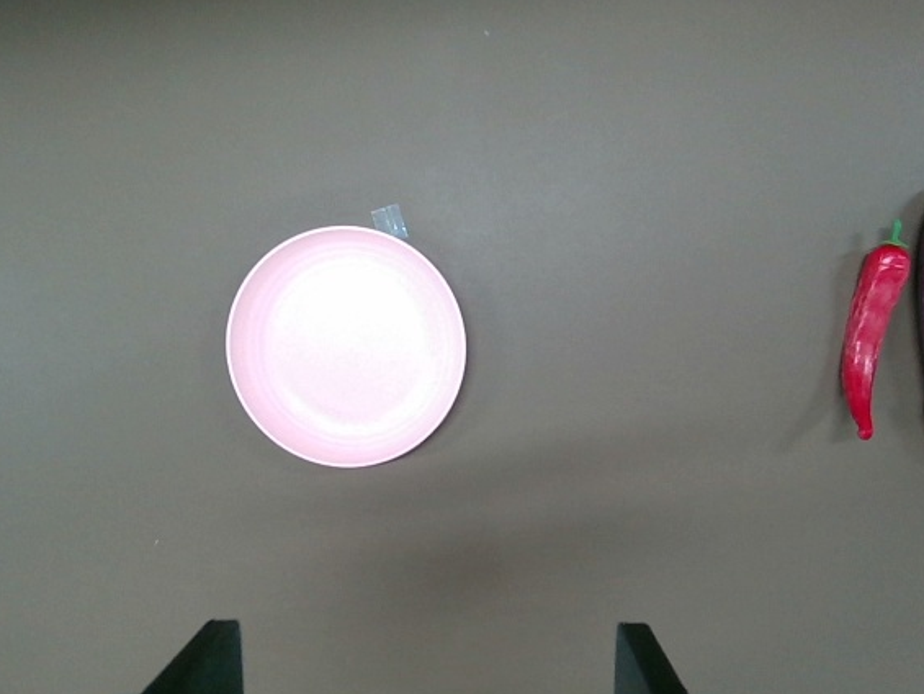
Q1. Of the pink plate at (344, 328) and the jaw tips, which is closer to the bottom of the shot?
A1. The jaw tips.

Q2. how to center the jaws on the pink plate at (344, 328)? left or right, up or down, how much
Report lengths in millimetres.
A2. Left: 97 millimeters / up: 87 millimeters.

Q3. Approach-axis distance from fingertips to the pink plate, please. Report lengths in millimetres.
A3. 377 millimeters.

